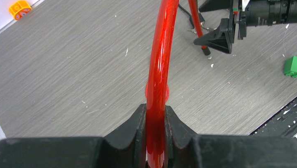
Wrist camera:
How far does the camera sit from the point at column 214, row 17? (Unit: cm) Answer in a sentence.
The camera depth at the point at column 214, row 17 is 49.6 centimeters.
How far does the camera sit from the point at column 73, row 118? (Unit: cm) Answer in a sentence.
The camera depth at the point at column 73, row 118 is 51.0 centimeters.
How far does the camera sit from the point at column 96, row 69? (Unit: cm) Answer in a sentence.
The camera depth at the point at column 96, row 69 is 52.6 centimeters.
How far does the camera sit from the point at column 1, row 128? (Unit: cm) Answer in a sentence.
The camera depth at the point at column 1, row 128 is 54.1 centimeters.
